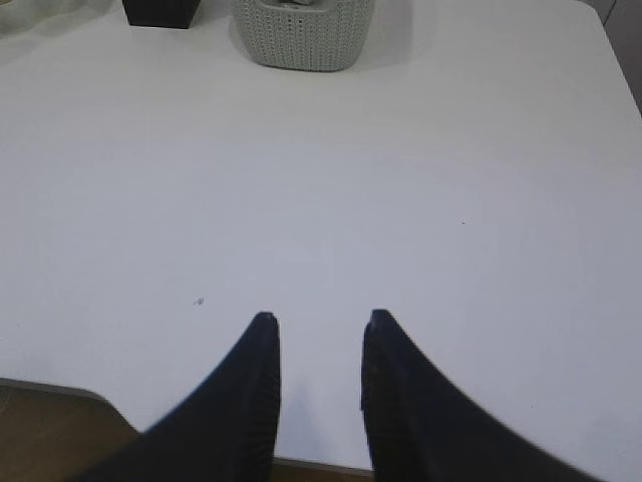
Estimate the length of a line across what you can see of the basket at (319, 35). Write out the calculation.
True size ≈ 13.3 cm
Edges: (240, 35), (365, 35)
Size in the image = 365 - 240 = 125 px
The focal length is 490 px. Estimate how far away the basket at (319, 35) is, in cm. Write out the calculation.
Depth = focal length · true size / size in the image = 490 · 13.3 / 125 = 52.1 cm
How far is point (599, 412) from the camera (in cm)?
32.1
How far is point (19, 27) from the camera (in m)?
0.577
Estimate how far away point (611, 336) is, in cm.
35.3
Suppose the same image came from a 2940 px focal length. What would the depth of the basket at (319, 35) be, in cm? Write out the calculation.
Depth = focal length · true size / size in the image = 2940 · 13.3 / 125 = 312.8 cm
